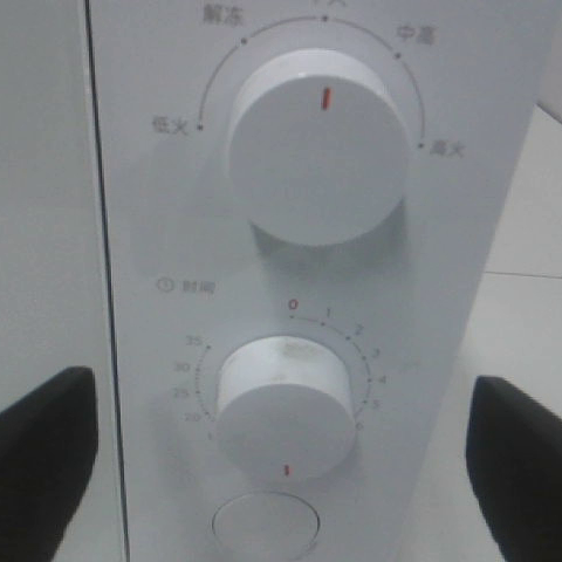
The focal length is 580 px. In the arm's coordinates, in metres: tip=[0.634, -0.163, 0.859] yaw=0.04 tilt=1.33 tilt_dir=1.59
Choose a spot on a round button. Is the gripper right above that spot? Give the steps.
Round button: pixel (267, 528)
Going straight down, the gripper lands: below the image
Error right in the image: about -0.001 m
Error up in the image: about 0.036 m
Image right, in the arm's axes = (cos(yaw), sin(yaw)) = (cos(0.04), sin(0.04)) = (0.999, 0.040)
Image up, in the arm's axes = (-sin(yaw), cos(yaw)) = (-0.040, 0.999)
Move = error right * image right + error up * image up = -0.001 * (0.999, 0.040) + 0.036 * (-0.040, 0.999) = (-0.002, 0.036) m
Target = tip + move = (0.634, -0.163) + (-0.002, 0.036) = (0.632, -0.127) m
Length of the move = sqrt((-0.002)^2 + 0.036^2) = 0.036 m
Lined up (within 0.02 m)? 0.036 >= 0.02, so no
